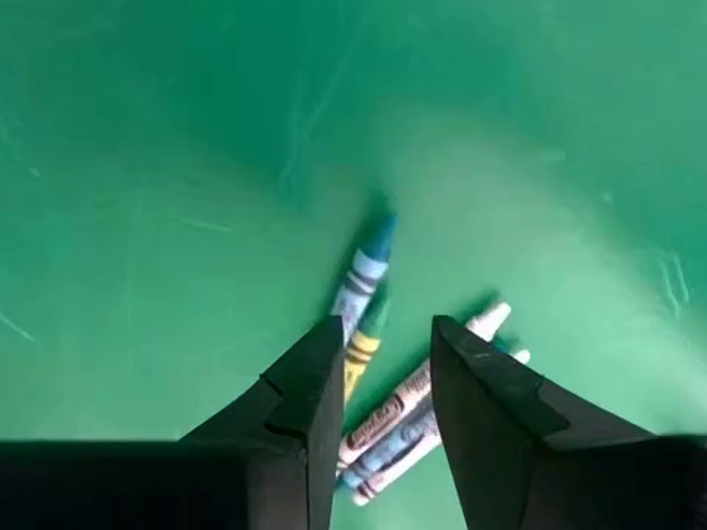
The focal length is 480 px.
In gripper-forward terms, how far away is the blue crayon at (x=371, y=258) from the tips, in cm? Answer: 2.4 centimeters
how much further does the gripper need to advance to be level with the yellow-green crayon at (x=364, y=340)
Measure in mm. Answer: 28 millimeters
